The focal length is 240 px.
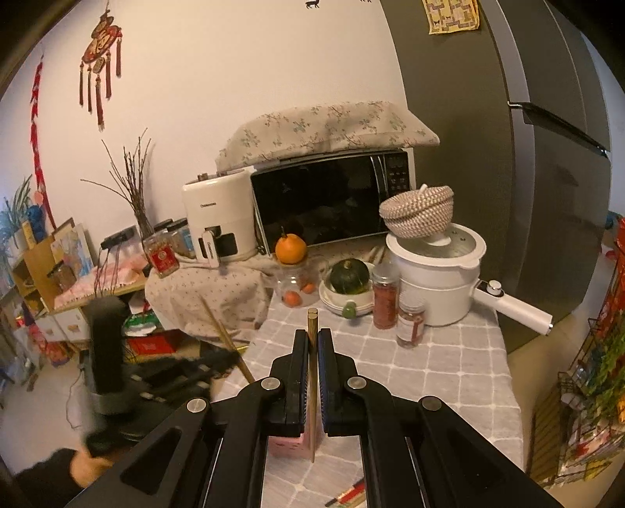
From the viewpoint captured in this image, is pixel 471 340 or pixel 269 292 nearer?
pixel 471 340

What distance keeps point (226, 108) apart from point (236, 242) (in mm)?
550

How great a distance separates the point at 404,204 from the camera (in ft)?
1.437

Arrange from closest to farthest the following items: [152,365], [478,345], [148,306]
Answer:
[152,365] < [478,345] < [148,306]

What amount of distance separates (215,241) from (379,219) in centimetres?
48.8

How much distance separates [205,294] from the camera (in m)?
0.735

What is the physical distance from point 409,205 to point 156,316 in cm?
94.1

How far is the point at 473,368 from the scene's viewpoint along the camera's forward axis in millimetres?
378

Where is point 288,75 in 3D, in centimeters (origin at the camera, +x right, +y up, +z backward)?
(-9.9, 76.5, -68.3)

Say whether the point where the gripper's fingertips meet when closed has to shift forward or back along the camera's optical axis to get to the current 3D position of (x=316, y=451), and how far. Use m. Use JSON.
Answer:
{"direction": "forward", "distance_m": 0.186}

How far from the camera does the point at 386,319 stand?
520 millimetres

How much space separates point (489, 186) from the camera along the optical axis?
49.0 centimetres

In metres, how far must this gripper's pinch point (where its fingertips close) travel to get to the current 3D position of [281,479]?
0.324

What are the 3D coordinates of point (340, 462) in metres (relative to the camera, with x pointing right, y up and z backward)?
(0.041, -0.294, -0.292)

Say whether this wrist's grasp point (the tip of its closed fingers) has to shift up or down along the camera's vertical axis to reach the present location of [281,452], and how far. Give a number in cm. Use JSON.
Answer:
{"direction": "down", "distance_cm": 23.8}

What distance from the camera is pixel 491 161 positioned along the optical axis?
446mm

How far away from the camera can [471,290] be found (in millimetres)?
436

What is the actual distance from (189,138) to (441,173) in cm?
96.8

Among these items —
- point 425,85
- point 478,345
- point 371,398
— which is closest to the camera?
point 371,398

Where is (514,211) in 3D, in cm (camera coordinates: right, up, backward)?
(48.6, 15.5, -41.8)

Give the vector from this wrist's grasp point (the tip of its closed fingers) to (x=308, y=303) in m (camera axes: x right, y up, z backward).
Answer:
(-0.019, -0.042, -0.535)

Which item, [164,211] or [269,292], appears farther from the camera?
[164,211]

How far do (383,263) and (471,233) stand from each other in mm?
238

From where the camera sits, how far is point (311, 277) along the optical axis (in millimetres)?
646

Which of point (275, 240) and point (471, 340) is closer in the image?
point (471, 340)

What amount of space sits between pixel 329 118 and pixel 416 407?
619mm

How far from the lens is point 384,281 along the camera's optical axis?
1.539ft
